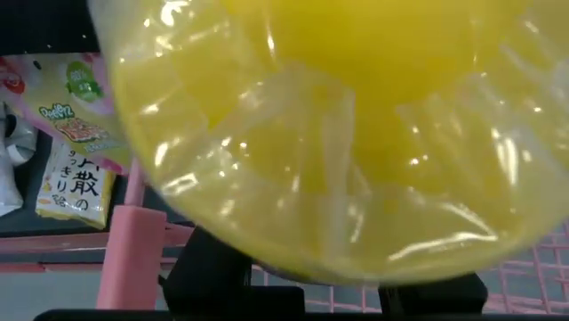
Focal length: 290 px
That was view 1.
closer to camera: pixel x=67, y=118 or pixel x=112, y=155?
Pixel x=67, y=118.
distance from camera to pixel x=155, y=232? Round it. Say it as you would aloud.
Six inches.
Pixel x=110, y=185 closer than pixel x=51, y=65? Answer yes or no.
No.
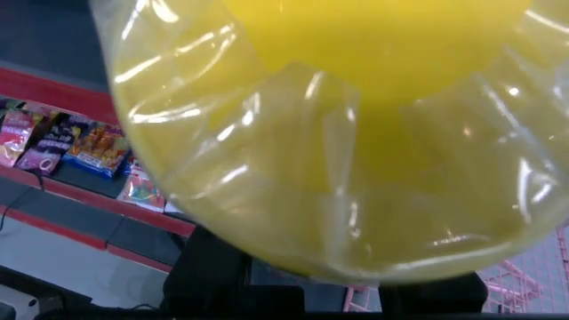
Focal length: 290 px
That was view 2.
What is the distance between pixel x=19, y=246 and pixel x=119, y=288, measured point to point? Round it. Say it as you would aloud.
Nineteen inches.
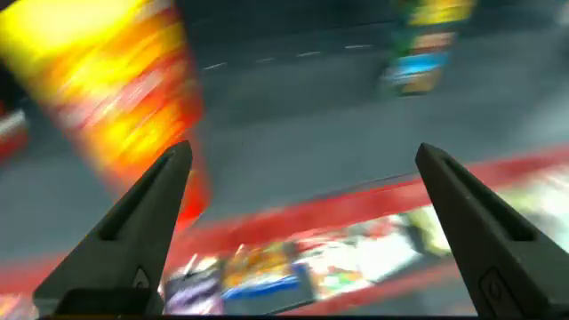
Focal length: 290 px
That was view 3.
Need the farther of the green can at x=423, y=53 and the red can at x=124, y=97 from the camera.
The green can.
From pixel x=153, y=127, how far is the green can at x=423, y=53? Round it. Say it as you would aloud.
Fourteen inches.
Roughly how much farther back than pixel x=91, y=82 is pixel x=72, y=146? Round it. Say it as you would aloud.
Eight inches.
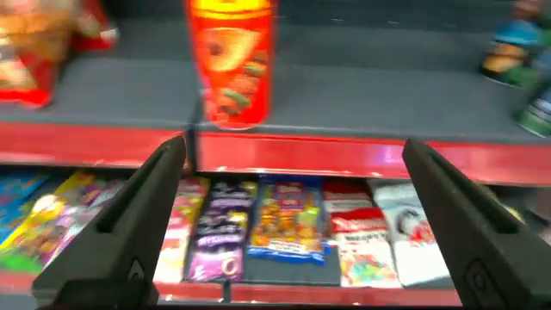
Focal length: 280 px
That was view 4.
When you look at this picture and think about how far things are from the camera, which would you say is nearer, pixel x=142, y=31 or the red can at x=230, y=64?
The red can at x=230, y=64.
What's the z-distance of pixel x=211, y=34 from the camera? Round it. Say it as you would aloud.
Nine inches.
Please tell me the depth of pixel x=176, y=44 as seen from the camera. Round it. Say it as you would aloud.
Seventeen inches.
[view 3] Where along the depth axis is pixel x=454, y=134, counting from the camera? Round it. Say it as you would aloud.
Fifteen inches.
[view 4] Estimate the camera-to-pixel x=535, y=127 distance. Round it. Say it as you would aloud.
Twelve inches.
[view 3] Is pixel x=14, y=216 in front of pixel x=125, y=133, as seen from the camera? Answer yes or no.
No.
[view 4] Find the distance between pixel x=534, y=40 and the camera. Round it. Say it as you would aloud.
Fourteen inches.
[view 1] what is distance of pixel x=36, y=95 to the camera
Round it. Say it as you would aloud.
Eleven inches.
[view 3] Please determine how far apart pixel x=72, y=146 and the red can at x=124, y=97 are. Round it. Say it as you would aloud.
Ten inches.
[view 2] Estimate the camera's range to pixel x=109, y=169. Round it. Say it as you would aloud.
Twenty-nine inches.
